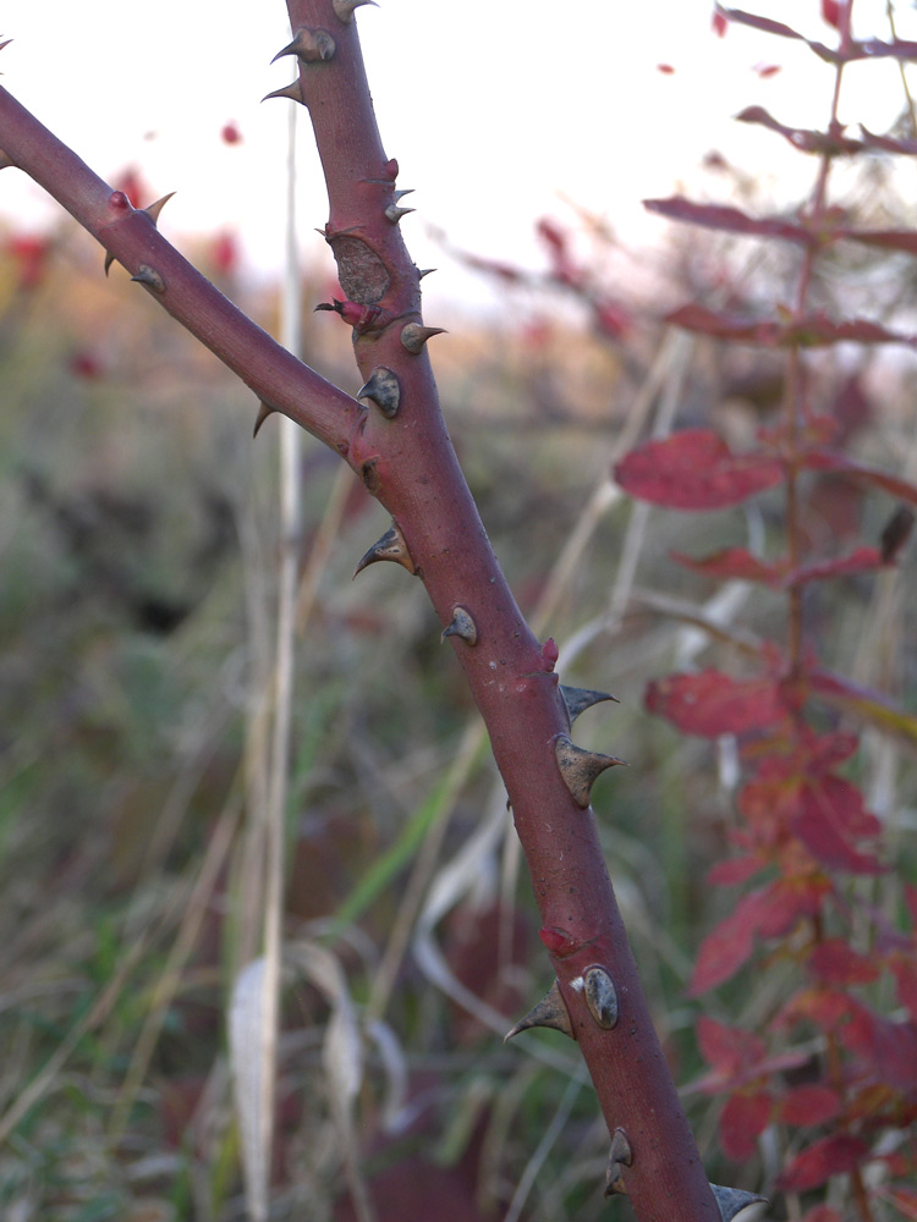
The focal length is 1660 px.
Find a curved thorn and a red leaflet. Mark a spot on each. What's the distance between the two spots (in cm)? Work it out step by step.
Curved thorn: pixel (580, 768), depth ≈ 19.5 cm
Red leaflet: pixel (695, 472), depth ≈ 27.8 cm
Gap in the image plane ≈ 4.9 cm
Depth gap = 27.8 − 19.5 = 8.3 cm
Straight-line distance = √(gap in the image plane² + depth gap²) = √(4.9² + 8.3²) = 9.6 cm
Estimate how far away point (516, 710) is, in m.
0.20
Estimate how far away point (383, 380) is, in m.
0.20
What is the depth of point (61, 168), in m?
0.19
